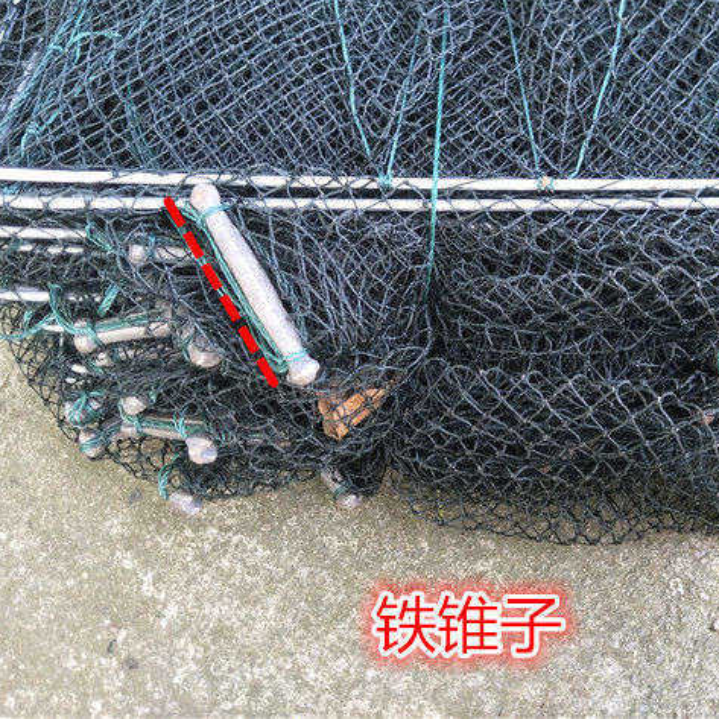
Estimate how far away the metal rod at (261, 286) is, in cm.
30.5
